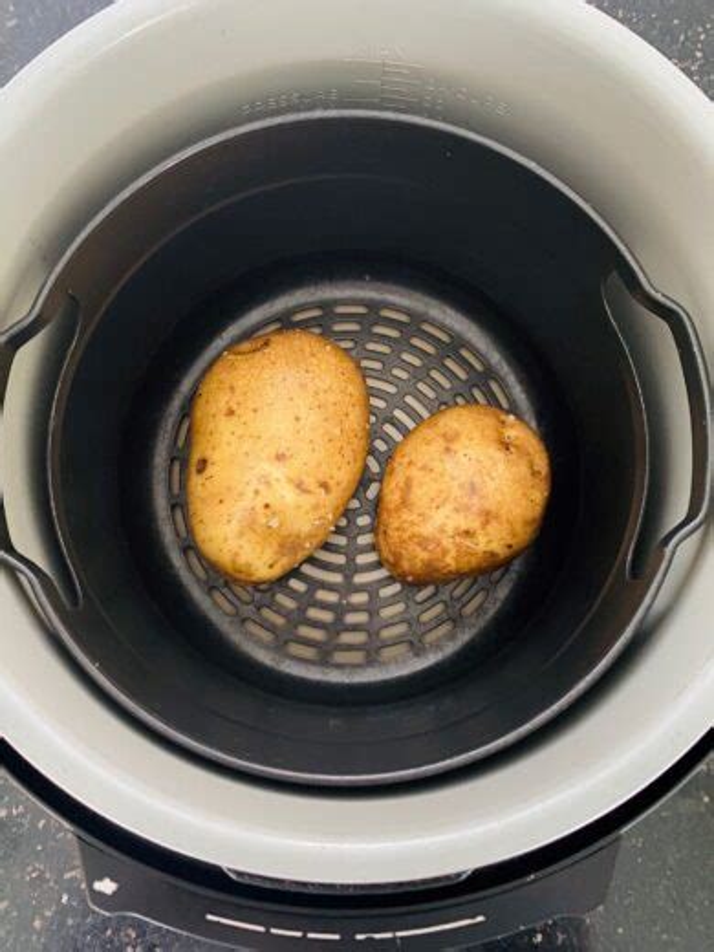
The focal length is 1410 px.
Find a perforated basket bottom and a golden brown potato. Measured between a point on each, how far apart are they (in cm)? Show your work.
Perforated basket bottom: pixel (348, 566), depth ≈ 64.9 cm
Golden brown potato: pixel (273, 453), depth ≈ 58.5 cm
Gap across the image ≈ 6.0 cm
Depth gap = 64.9 - 58.5 = 6.4 cm
Total distance = √(gap across the image² + depth gap²) = √(6.0² + 6.4²) = 8.8 cm
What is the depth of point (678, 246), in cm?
55.6
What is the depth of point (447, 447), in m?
0.599
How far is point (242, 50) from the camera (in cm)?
54.8
